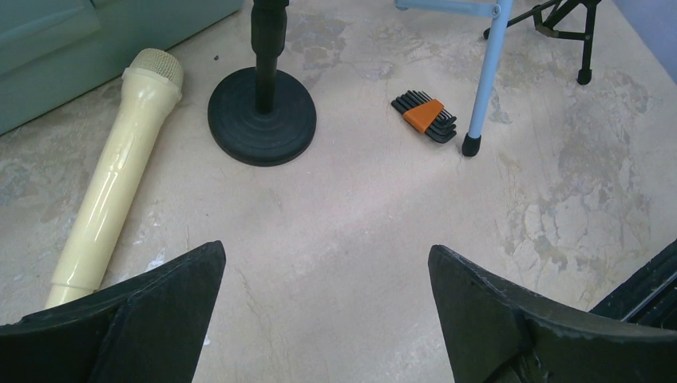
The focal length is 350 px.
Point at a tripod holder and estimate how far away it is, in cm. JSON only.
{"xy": [572, 35], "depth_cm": 45.6}
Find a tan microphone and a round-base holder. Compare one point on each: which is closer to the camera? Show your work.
Tan microphone: pixel (153, 73), depth ≈ 29.9 cm
Round-base holder: pixel (264, 140), depth ≈ 33.7 cm
Compare the depths: 29.9 < 33.7
Closer to the camera: tan microphone
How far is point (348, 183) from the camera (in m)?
0.362
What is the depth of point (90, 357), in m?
0.069
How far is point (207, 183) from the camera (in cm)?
32.8
